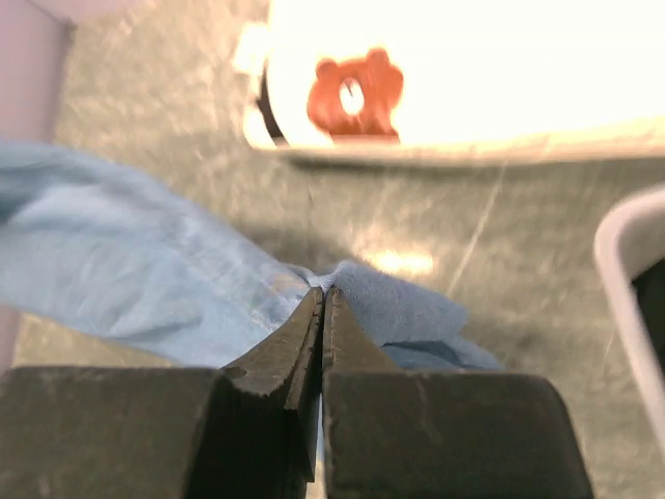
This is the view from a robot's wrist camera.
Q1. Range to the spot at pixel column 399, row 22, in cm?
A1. Approx. 37.2 centimetres

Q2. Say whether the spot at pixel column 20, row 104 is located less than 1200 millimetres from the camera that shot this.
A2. Yes

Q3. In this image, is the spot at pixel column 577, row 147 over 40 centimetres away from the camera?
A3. No

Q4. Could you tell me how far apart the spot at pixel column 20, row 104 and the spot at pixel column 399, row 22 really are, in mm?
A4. Approx. 685 millimetres

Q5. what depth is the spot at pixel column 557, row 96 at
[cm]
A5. Approx. 30.0 centimetres

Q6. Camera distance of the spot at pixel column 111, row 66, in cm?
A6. Approx. 67.0 centimetres

